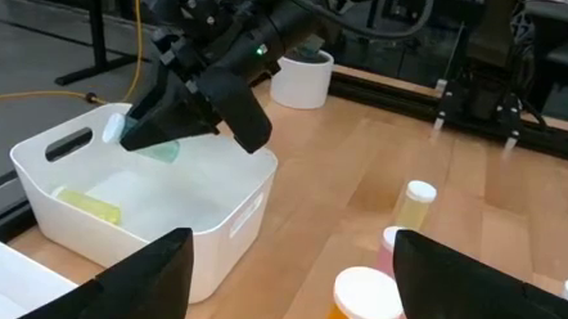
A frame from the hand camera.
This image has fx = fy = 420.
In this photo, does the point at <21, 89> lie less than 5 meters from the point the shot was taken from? Yes
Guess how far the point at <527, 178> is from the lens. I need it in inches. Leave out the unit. 22.5
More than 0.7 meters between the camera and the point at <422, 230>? No
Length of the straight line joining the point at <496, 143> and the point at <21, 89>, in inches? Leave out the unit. 109.3
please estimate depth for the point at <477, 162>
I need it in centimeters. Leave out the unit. 59.0
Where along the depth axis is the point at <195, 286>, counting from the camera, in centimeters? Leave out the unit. 30.1
